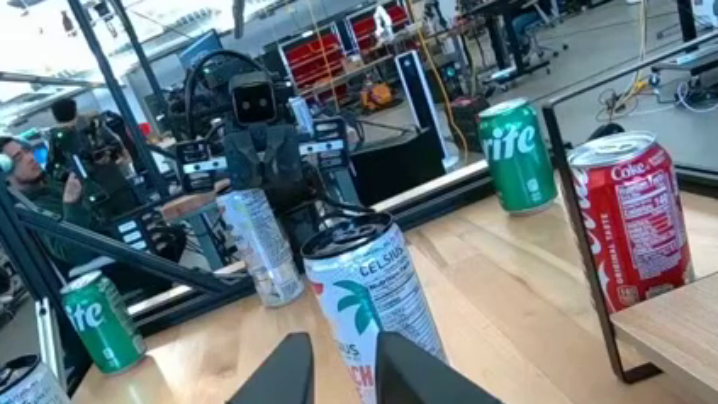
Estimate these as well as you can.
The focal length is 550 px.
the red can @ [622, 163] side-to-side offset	7.5in right
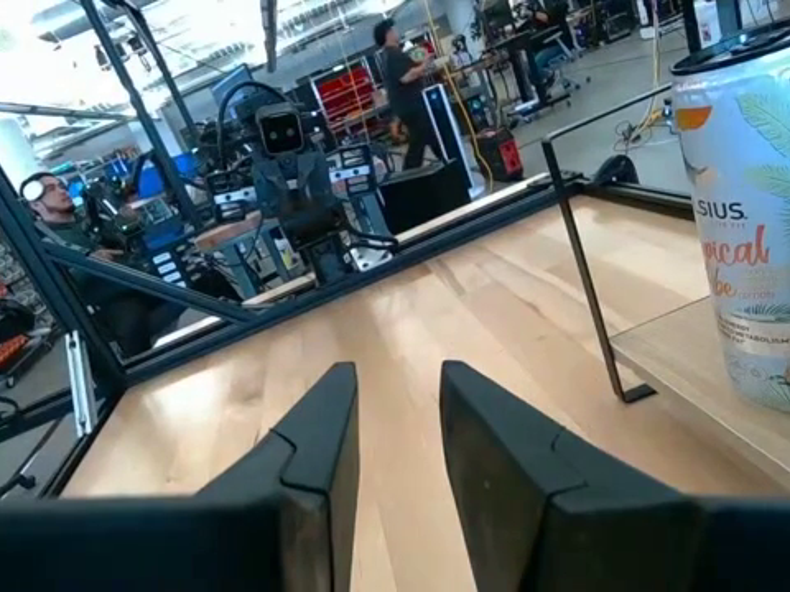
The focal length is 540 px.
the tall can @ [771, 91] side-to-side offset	5.2in right
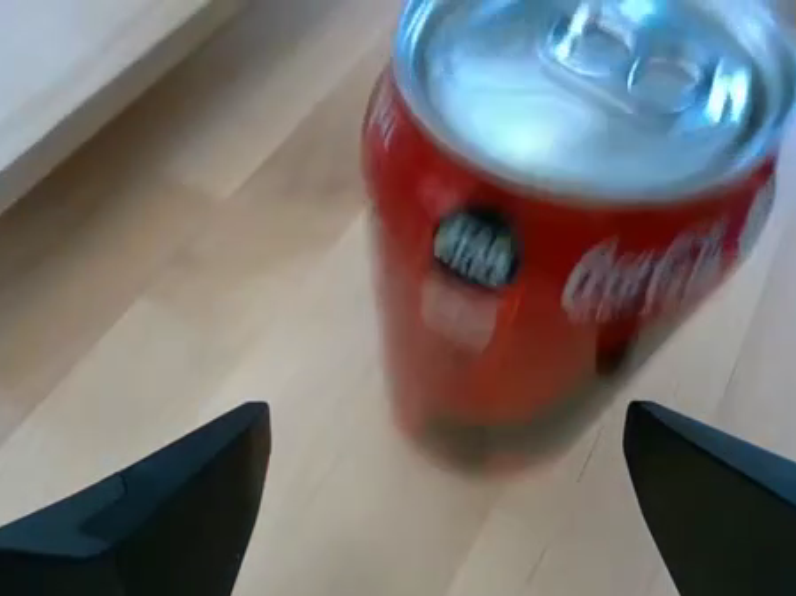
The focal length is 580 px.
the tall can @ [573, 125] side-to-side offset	0.6in right
